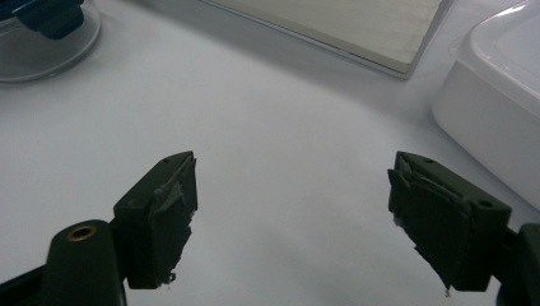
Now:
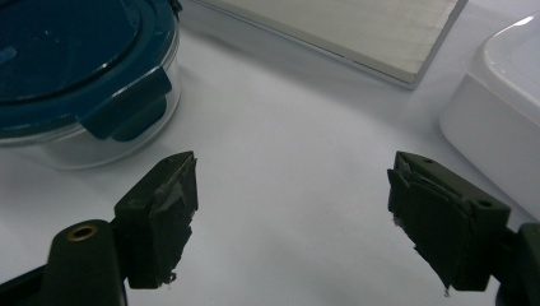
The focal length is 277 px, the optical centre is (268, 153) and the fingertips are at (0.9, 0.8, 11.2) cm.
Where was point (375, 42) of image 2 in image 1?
[369, 34]
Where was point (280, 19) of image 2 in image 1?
[275, 12]
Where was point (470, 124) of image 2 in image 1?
[461, 110]
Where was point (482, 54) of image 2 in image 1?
[469, 41]
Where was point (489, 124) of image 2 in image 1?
[479, 109]
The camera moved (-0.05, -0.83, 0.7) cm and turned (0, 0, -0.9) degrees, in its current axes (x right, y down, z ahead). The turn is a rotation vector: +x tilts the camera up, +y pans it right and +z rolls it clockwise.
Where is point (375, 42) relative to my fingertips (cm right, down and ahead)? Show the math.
Match in image 1: (369, 34)
Lens distortion: small
With the camera's turn undone = (369, 34) rotated by (0, 0, 0.9) degrees = (371, 36)
Shift in y = 36 - 42 = -6 px, too small to triangulate
Depth by eye ≈ 23.1 cm
Right of the camera = (x - centre x) × depth / focal length = (375 - 268) × 23.1 / 277 = 8.9 cm
Down from the camera = (y - centre y) × depth / focal length = (42 - 153) × 23.1 / 277 = -9.3 cm
Offset = (right, down, depth) - fingertips = (8.9, -9.3, 23.1) - (0.9, 0.8, 11.2) = (8.0, -10.1, 11.9) cm
Is that point where the fingertips would close? no
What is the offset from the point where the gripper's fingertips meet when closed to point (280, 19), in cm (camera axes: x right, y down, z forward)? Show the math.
Match in image 1: (275, 12)
Lens distortion: small
With the camera's turn undone = (275, 12) rotated by (0, 0, 0.9) degrees = (277, 12)
Shift in y = 12 - 19 = -7 px, too small to triangulate
Depth by eye ≈ 25.4 cm
Right of the camera = (x - centre x) × depth / focal length = (280 - 268) × 25.4 / 277 = 1.1 cm
Down from the camera = (y - centre y) × depth / focal length = (19 - 153) × 25.4 / 277 = -12.3 cm
Offset = (right, down, depth) - fingertips = (1.1, -12.3, 25.4) - (0.9, 0.8, 11.2) = (0.2, -13.1, 14.2) cm
Is that point where the fingertips would close? no
